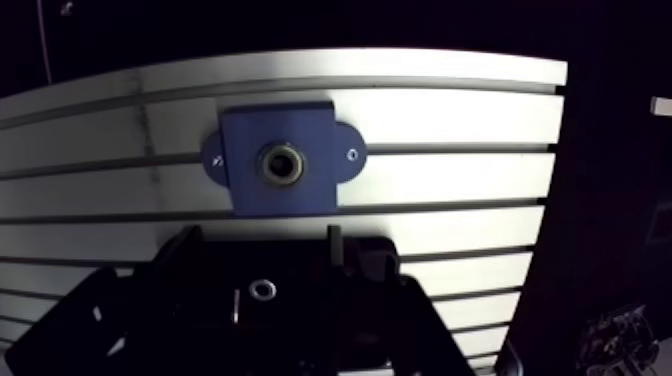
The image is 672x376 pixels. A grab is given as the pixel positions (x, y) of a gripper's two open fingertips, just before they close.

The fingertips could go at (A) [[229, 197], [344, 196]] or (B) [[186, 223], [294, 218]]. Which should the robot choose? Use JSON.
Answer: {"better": "A", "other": "misses"}

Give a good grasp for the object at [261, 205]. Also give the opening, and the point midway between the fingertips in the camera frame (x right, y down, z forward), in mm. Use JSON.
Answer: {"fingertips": [[221, 158], [346, 152]], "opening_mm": 90, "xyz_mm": [-35, -31, 270]}

